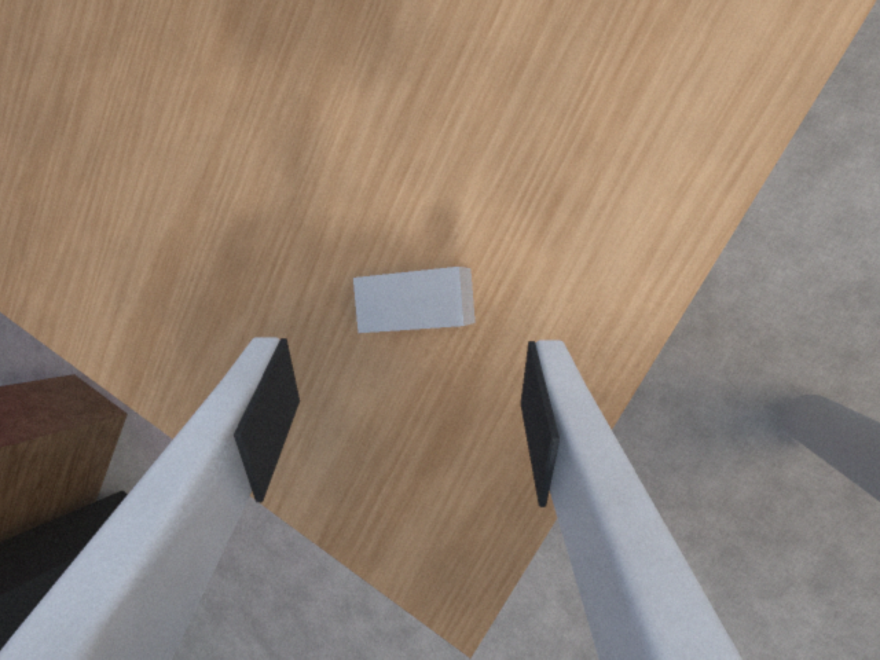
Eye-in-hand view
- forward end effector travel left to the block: 16 centimetres.
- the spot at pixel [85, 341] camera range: 44 centimetres.
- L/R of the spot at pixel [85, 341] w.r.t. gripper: Left.
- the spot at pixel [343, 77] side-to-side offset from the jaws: Left 6 centimetres.
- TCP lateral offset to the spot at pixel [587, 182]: Right 10 centimetres.
